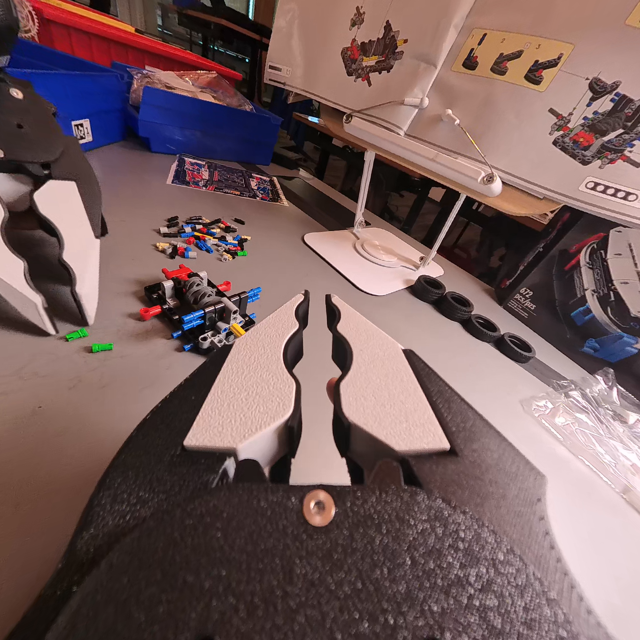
The depth of pixel (378, 180) exceeds that of pixel (86, 31) by 50 in.
The estimated depth of pixel (184, 106) from the camera is 19 in.
From the lens, pixel (37, 365) is about 7 in away.
